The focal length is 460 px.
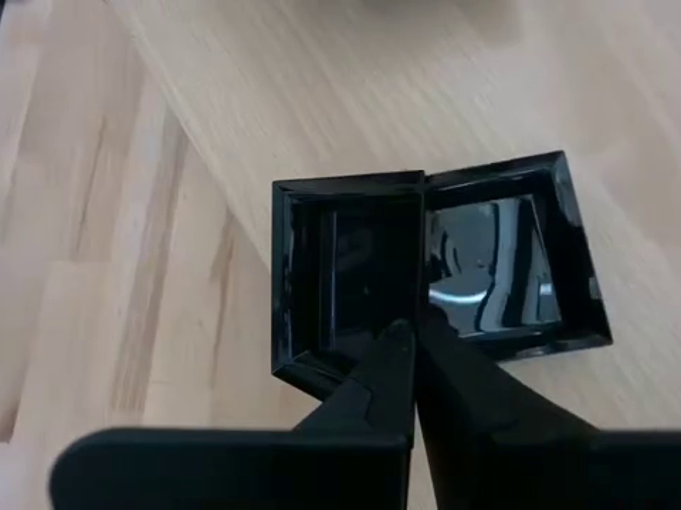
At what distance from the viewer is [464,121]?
0.553 ft

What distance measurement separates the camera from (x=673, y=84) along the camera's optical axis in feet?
0.522

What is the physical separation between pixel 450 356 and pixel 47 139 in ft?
1.304

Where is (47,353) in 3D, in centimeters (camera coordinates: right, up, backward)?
(-20.6, -6.9, -33.3)

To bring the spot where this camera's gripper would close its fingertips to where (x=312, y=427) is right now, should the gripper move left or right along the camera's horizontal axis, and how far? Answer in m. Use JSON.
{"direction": "left", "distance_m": 0.020}

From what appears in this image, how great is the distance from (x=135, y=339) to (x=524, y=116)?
0.937 feet

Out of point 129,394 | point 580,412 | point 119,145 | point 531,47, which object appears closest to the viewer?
point 580,412

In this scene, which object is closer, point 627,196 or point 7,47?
point 627,196

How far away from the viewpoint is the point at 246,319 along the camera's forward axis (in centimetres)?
31.8

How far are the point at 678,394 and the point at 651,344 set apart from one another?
17 millimetres

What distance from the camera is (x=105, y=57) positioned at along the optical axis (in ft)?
1.249

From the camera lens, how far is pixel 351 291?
132 mm

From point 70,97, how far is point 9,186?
0.276 feet

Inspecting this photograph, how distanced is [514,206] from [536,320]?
0.039 metres

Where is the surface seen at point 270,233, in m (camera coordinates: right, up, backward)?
(-0.026, 0.008, -0.173)

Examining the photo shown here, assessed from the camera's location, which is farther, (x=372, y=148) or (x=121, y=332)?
(x=121, y=332)

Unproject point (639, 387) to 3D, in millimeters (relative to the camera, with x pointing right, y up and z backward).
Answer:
(97, -43, -143)

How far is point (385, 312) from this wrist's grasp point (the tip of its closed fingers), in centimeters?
2.0

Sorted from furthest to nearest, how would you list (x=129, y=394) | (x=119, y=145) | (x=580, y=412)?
(x=119, y=145) → (x=129, y=394) → (x=580, y=412)

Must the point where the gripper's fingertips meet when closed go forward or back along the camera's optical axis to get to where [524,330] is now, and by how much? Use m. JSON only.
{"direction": "forward", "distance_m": 0.038}

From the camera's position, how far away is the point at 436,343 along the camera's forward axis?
0.292 ft

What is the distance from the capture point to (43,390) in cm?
32.7

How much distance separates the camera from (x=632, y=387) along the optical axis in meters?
0.143

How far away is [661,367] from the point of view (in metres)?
0.143

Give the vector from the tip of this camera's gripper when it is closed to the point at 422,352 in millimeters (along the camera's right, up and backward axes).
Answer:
(-1, 1, 21)

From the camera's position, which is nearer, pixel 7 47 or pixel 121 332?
pixel 121 332

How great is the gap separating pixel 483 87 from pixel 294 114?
72 mm
